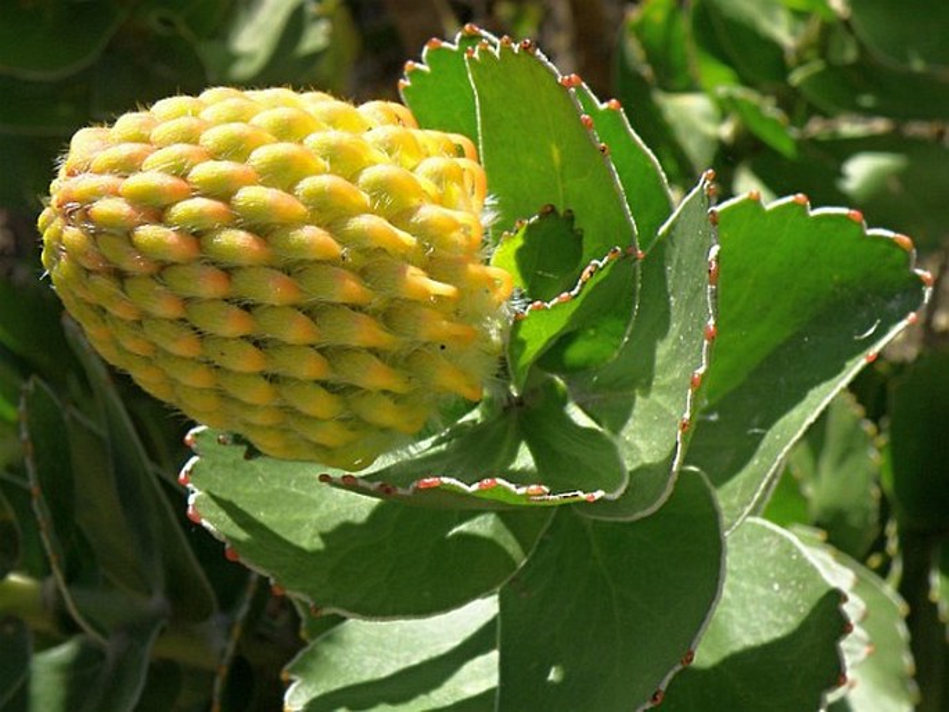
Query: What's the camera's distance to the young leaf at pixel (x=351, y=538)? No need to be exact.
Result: The depth is 0.36 m.
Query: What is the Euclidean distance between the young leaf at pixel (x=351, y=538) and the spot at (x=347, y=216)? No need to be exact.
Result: Best guess: 0.07 m.
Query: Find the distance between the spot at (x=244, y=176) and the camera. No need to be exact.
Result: 0.31 m, roughly.
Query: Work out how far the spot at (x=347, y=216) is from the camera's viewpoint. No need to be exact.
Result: Estimated at 0.32 m.
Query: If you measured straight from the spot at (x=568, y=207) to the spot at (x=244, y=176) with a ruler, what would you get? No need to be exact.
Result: 0.06 m or so.
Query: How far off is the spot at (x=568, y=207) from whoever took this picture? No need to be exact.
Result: Approximately 0.35 m.
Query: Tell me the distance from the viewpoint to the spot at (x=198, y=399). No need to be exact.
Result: The spot at (x=198, y=399) sits about 0.32 m away.
